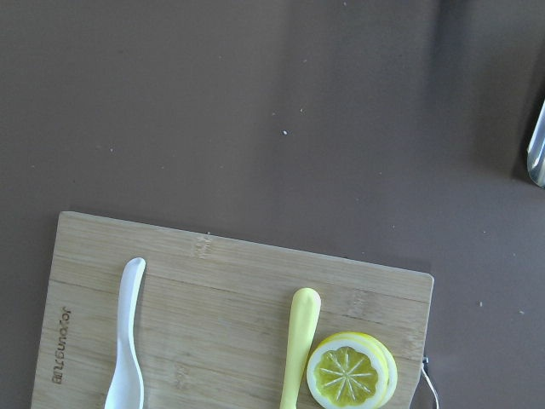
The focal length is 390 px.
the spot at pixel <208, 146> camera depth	14in
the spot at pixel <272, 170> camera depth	13in
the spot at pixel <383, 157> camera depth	13in
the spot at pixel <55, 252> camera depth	14in
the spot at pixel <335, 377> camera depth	12in
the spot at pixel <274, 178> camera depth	13in
